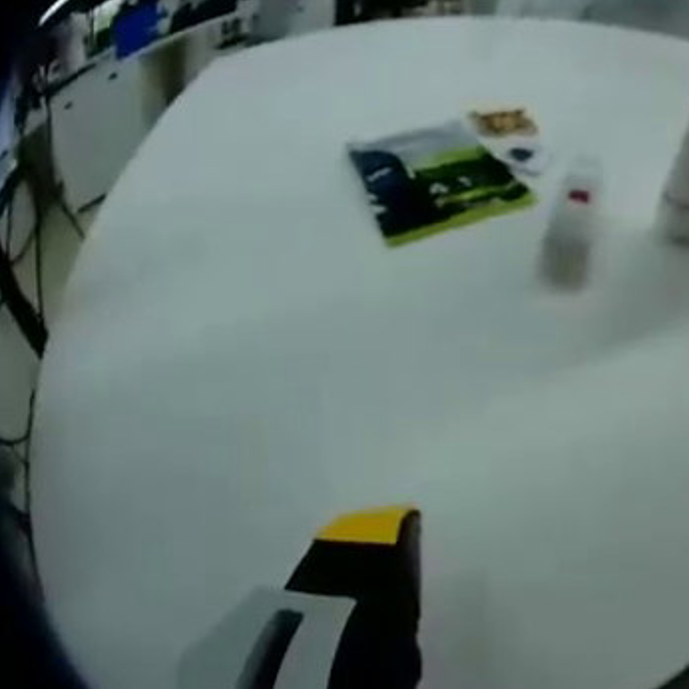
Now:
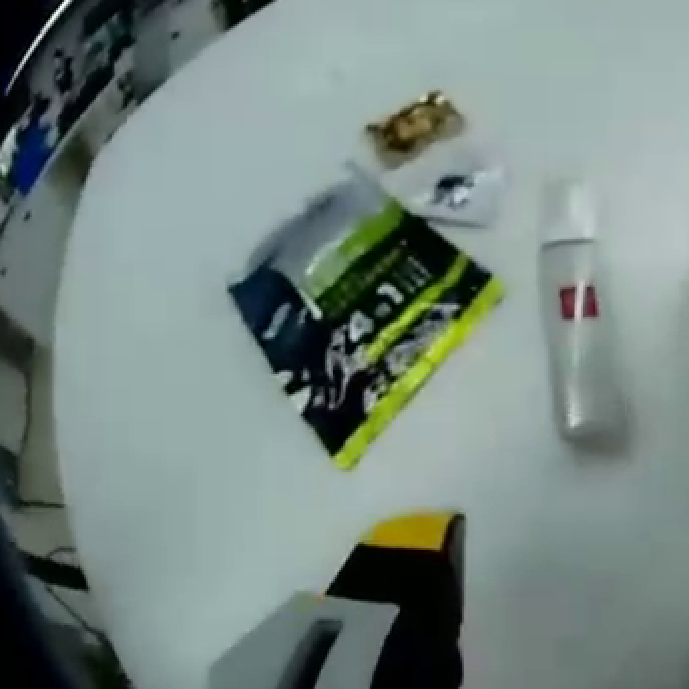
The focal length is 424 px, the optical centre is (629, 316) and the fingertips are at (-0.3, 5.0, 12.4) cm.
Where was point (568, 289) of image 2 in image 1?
[572, 195]
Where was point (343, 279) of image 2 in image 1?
[435, 168]
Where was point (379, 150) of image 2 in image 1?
[477, 124]
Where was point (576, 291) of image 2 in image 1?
[579, 194]
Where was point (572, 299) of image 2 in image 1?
[575, 196]
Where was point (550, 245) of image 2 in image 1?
[572, 176]
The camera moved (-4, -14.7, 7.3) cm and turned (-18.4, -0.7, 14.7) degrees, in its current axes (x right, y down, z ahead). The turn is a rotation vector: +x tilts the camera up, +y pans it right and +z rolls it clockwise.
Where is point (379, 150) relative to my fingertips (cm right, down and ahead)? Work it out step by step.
Same point in image 1: (477, 124)
Lens distortion: large, but it mostly cancels out here
With the camera's turn undone = (477, 124) rotated by (18.4, 0.7, -14.7) degrees = (378, -12)
Disparity in y = -12 − 150 = -162 px
Pixels from centre = -12 − 316 = -328 px
Depth = (focal length × move down − pixels from centre × move ahead) / disparity = (424 × (-14.7) − (-328) × 7.3) / (-162) = (-6232.8 − (-2394.4)) / (-162) = -3838.4 / (-162) = 23.7 cm
Right of the camera ≈ -17.1 cm
Down from the camera ≈ -11.4 cm
From the fingertips = (right, down, depth) − fingertips = (-17.1, -11.4, 23.7) − (-0.3, 5.0, 12.4) = (-16.8, -16.4, 11.3) cm
If I closed now, would that point be between the fingertips? no
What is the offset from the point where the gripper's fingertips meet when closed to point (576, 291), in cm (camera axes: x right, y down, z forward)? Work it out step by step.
Same point in image 1: (579, 194)
Lens distortion: small
With the camera's turn undone = (579, 194) rotated by (18.4, 0.7, -14.7) degrees = (524, 48)
Disparity in y = 48 − 291 = -243 px
Pixels from centre = 48 − 316 = -268 px
Depth = (focal length × move down − pixels from centre × move ahead) / disparity = (424 × (-14.7) − (-268) × 7.3) / (-243) = (-6232.8 − (-1956.4)) / (-243) = -4276.4 / (-243) = 17.6 cm
Right of the camera = (x − centre x) × depth / focal length = (576 − 629) × 17.6 / 424 = -2.2 cm
Down from the camera = (y − centre y) × depth / focal length = (291 − 316) × 17.6 / 424 = -1.0 cm
From the fingertips = (right, down, depth) − fingertips = (-2.2, -1.0, 17.6) − (-0.3, 5.0, 12.4) = (-1.9, -6.0, 5.2) cm
If I closed now, would that point be between the fingertips? no
